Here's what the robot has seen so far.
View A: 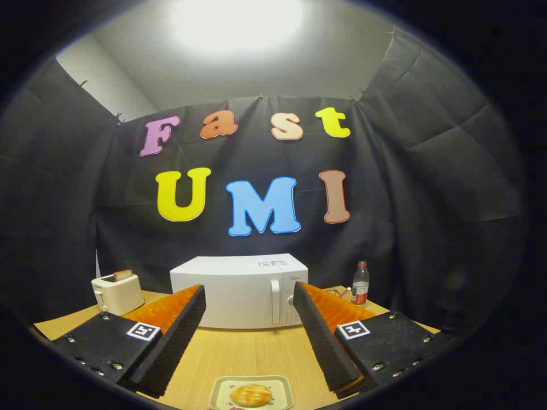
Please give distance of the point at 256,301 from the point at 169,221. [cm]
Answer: 64.2
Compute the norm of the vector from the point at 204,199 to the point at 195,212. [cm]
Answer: 9.0
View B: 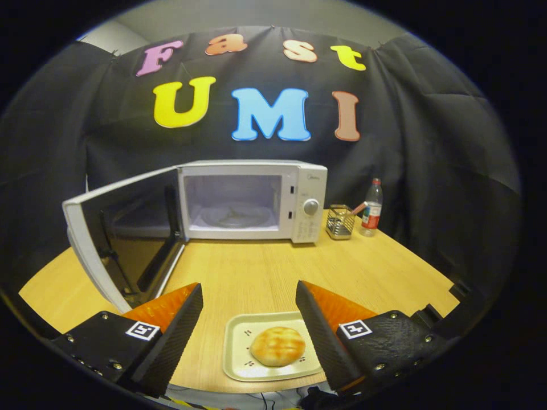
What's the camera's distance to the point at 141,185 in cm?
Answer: 24.5
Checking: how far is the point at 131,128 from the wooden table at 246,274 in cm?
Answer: 90.1
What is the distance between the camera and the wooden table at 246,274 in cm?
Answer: 37.2
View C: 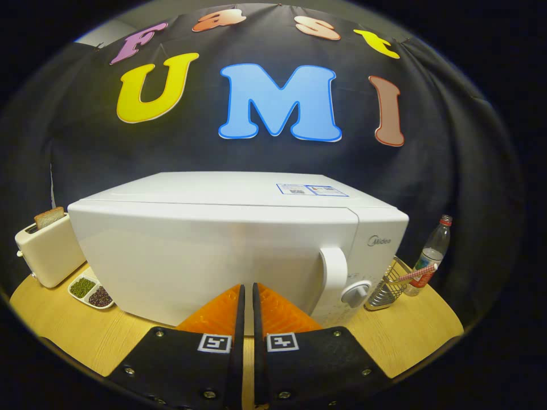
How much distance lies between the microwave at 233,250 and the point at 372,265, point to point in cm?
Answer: 14.4
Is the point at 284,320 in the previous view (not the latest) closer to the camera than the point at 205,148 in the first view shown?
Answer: yes
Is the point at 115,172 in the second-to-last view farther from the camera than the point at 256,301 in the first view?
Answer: yes
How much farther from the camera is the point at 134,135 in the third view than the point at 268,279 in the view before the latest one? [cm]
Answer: 6.7
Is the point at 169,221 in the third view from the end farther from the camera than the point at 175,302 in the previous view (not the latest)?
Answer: yes
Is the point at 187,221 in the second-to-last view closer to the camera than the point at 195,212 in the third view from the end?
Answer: yes
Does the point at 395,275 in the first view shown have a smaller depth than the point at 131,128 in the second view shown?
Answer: no
